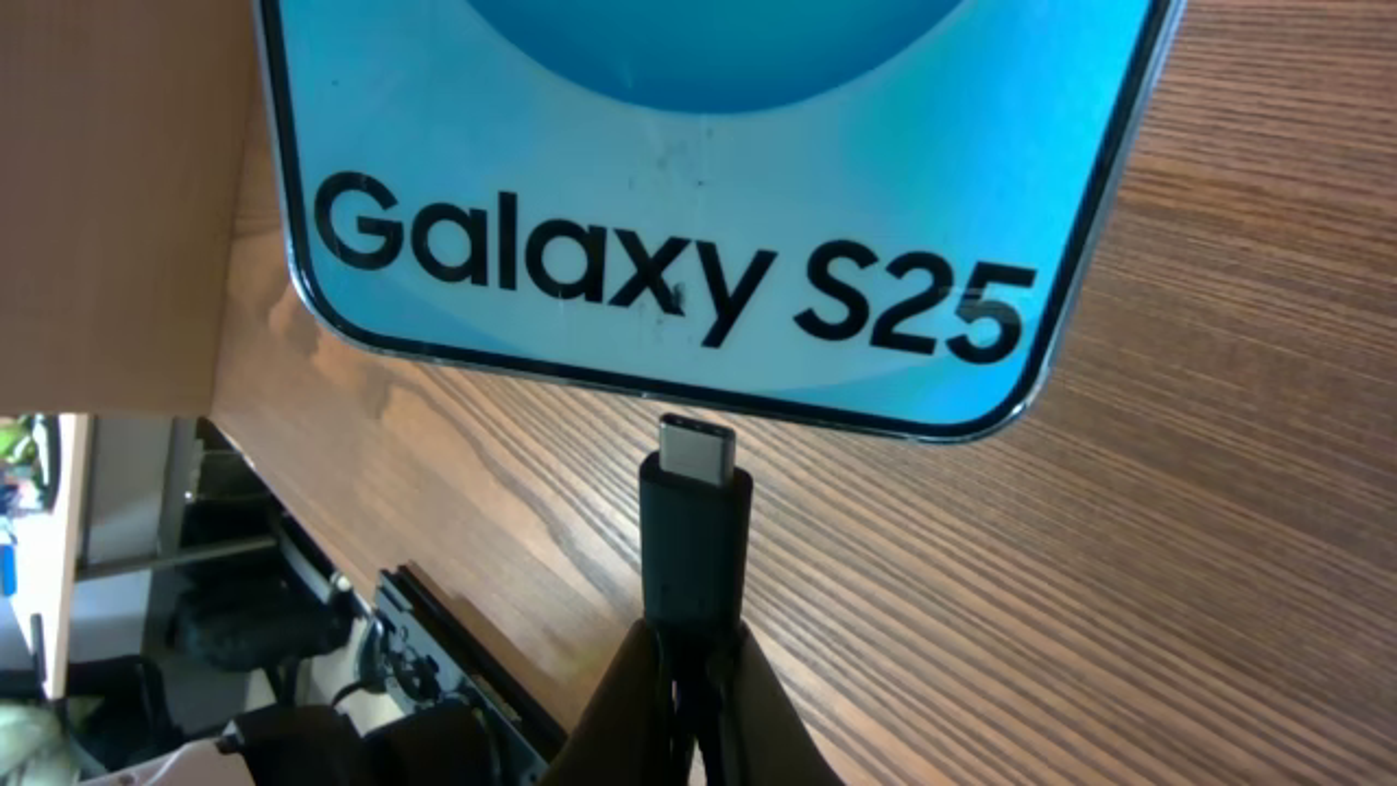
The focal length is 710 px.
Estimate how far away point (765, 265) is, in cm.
6.3
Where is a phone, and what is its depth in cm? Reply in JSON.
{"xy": [738, 206], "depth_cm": 6.2}
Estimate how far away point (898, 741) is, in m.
0.287
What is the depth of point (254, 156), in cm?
63.8
